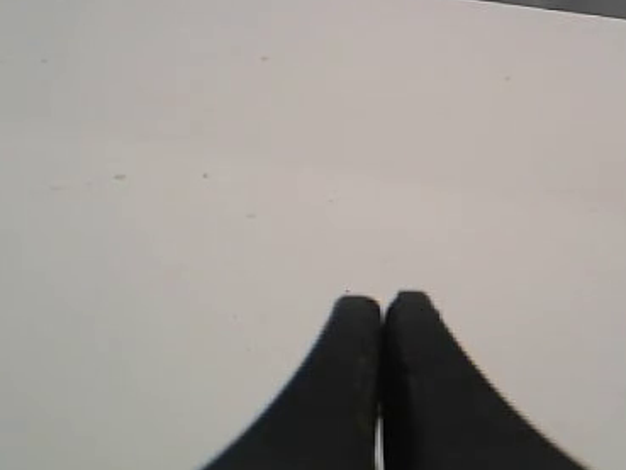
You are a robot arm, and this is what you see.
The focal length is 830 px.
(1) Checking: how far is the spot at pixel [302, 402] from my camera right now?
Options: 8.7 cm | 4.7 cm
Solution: 8.7 cm
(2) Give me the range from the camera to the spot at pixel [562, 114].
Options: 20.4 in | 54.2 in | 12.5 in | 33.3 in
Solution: 20.4 in
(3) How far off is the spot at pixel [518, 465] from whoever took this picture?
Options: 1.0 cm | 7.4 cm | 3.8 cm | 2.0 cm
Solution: 7.4 cm
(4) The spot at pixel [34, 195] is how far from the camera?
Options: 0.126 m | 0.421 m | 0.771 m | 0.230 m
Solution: 0.421 m
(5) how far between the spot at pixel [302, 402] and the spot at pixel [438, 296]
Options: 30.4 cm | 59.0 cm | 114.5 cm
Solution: 30.4 cm
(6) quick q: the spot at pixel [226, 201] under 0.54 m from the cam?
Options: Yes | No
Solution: Yes
